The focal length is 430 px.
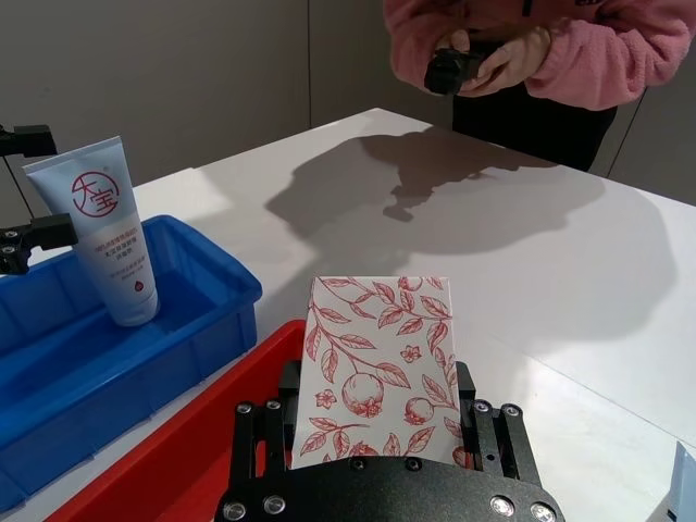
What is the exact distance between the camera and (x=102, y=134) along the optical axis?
121.3 centimetres

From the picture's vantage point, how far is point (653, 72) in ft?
2.042

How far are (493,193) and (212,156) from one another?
1037mm

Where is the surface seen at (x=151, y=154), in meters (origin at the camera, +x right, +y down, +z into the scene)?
(-0.609, -0.331, 1.304)

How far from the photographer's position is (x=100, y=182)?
1.131ft

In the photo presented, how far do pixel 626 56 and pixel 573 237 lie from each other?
279 mm

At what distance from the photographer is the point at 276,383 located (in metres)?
0.333

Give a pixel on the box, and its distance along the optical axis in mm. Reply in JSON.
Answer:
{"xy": [374, 352], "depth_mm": 159}

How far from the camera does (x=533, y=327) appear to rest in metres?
0.461

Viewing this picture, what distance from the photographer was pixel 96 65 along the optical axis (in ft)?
3.695

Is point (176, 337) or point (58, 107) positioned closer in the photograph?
point (176, 337)

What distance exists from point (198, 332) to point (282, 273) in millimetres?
193

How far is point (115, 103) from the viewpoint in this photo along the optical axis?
1192 millimetres

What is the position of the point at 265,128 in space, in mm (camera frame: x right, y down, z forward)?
(-293, -467, 1486)

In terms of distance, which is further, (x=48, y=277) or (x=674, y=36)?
(x=674, y=36)

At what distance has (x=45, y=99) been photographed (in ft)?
3.605

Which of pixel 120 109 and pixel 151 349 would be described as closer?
pixel 151 349

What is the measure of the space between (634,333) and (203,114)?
128.0 centimetres
